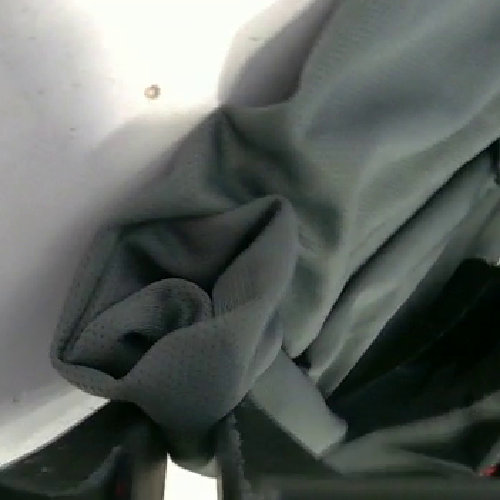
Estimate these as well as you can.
Gripper needs to go left or right to reach the cloth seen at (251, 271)?
Answer: Right
